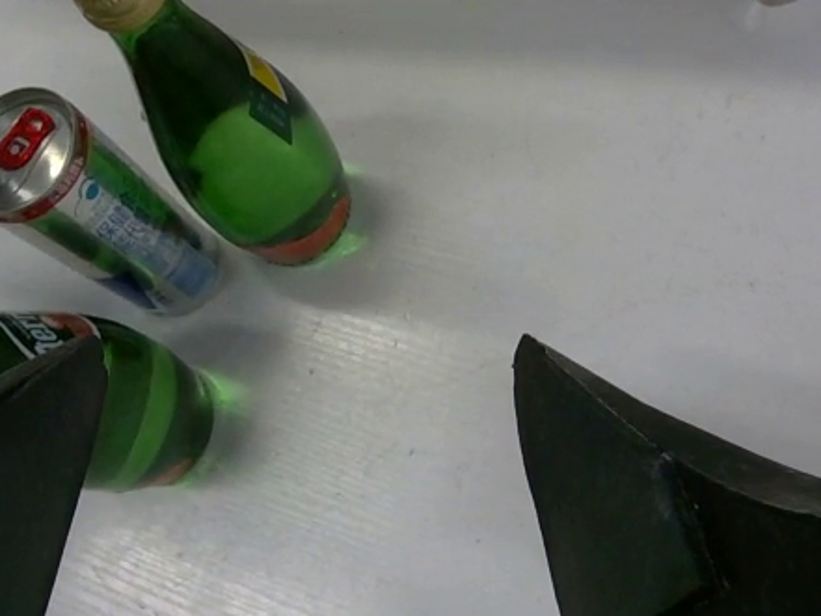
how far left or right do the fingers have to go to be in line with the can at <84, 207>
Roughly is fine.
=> Looks like 9 cm to the left.
